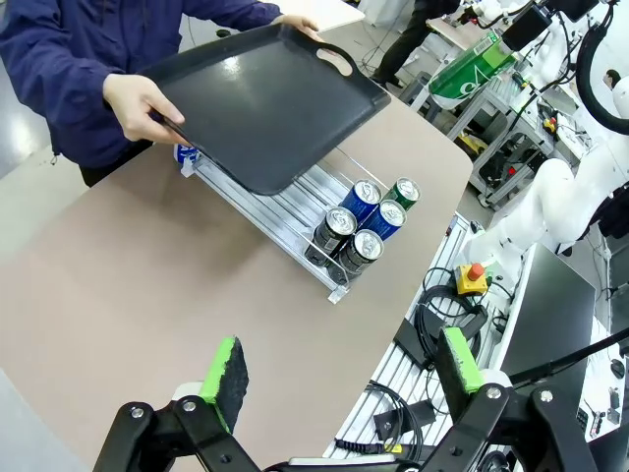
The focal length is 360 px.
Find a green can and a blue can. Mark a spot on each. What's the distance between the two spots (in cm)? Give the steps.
Green can: pixel (405, 192), depth ≈ 61.3 cm
Blue can: pixel (364, 197), depth ≈ 57.2 cm
Offset in the image plane ≈ 8.2 cm
Depth offset = 61.3 − 57.2 = 4.1 cm
Distance = √(offset in the image plane² + depth offset²) = √(8.2² + 4.1²) = 9.2 cm
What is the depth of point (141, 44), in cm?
56.5
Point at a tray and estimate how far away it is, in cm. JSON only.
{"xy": [267, 107], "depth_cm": 54.8}
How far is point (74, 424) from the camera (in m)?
0.377
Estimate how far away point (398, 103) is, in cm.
103.6
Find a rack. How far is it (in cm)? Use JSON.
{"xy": [289, 215], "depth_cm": 67.0}
